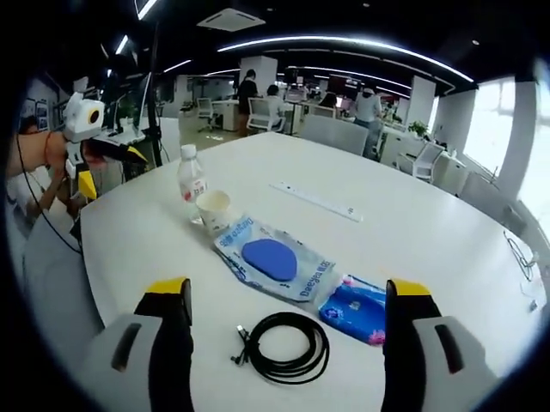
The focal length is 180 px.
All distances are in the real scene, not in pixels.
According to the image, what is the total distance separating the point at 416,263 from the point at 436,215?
34.4cm

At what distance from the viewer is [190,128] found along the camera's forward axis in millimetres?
4088

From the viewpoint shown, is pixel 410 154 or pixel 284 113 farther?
pixel 284 113

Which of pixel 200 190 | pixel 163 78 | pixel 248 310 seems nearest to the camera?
pixel 248 310

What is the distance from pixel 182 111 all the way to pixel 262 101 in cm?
327.6

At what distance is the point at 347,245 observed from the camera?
1.231ft

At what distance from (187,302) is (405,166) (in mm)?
2572

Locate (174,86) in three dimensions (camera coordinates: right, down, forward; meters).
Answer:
(-3.198, -3.320, 3.805)

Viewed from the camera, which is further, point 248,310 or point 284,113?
point 284,113

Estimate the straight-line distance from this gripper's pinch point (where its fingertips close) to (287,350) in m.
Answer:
0.166

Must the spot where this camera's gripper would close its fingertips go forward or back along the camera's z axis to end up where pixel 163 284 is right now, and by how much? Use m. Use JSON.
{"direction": "back", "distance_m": 0.044}

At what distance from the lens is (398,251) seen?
1.186ft

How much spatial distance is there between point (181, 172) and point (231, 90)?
5826mm

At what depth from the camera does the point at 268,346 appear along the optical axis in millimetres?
191

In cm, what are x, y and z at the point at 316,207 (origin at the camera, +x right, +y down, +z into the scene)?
(8.7, 2.0, 48.9)

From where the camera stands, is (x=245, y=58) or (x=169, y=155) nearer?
(x=169, y=155)

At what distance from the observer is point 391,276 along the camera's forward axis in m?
0.302

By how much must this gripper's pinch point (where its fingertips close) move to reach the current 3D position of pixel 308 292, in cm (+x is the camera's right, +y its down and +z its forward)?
(2.7, 9.1, 13.2)

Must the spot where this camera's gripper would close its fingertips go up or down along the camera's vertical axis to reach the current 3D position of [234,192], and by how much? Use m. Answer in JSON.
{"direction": "up", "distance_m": 0.076}

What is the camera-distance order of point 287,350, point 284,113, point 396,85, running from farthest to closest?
point 396,85
point 284,113
point 287,350

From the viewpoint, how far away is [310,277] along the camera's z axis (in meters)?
0.285

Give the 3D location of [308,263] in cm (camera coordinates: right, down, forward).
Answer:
(4.3, 11.7, 31.6)

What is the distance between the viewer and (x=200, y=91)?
4376 millimetres

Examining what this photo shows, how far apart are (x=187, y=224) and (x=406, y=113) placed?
19.927ft

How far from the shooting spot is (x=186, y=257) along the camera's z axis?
0.991ft

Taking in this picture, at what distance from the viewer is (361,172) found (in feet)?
2.445

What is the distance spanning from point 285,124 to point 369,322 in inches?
136.21
